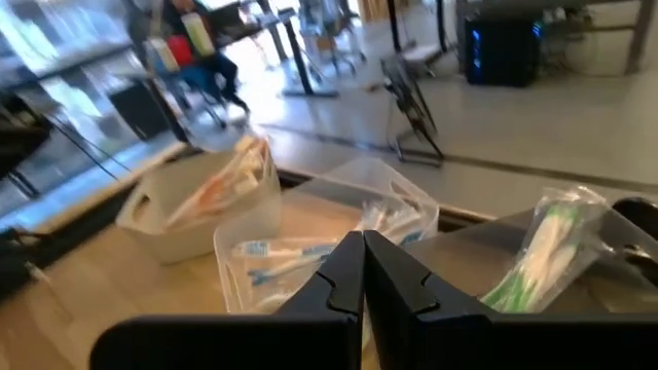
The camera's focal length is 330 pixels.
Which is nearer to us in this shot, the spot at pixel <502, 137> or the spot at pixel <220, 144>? the spot at pixel <502, 137>
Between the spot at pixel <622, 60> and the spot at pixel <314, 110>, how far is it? around 2.38 m
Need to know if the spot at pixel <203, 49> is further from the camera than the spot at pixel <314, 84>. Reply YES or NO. NO
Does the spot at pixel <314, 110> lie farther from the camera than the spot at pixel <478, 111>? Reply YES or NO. YES
